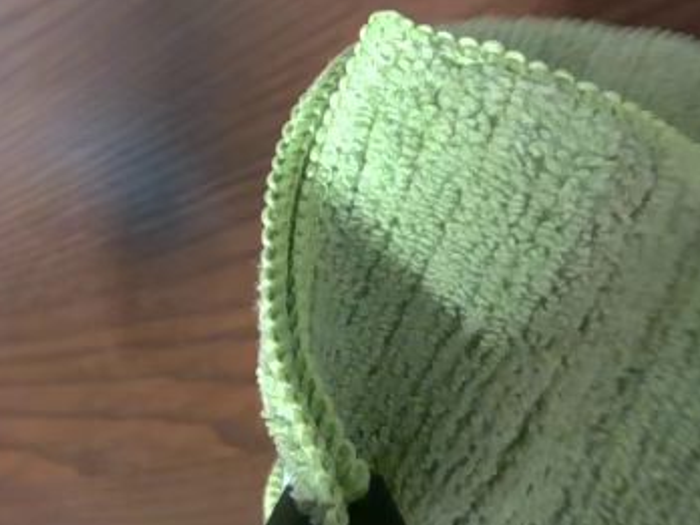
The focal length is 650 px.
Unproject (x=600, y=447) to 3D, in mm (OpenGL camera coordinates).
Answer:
(48, -36, -126)

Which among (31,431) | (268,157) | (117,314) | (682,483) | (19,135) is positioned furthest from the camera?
(19,135)

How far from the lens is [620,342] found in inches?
5.06

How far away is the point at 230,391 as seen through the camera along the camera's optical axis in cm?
21.3

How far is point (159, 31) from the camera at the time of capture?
0.250m

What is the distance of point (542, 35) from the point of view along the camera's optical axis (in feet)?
0.505

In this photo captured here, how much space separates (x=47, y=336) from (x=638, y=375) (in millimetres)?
237

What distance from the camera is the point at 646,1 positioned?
152mm

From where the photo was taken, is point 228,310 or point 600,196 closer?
point 600,196

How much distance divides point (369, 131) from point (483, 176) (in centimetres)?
2.6

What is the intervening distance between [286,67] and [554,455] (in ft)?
0.472

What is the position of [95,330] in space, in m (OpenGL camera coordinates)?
(-0.101, -0.027, -0.256)

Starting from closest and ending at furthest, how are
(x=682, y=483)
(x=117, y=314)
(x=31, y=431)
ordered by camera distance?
1. (x=682, y=483)
2. (x=117, y=314)
3. (x=31, y=431)

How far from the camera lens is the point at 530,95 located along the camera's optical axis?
0.136 metres

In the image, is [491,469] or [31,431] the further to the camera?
[31,431]

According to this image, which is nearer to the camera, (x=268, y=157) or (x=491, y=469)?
(x=491, y=469)

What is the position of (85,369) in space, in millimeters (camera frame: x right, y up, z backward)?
(-106, -43, -257)

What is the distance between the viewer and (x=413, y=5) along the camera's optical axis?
18.7 centimetres

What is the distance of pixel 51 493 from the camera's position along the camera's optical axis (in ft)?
0.864

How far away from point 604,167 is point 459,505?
0.240 ft

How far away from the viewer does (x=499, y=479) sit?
0.424 feet

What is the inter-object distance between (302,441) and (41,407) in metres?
0.229

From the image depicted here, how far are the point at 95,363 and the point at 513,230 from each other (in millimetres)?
186
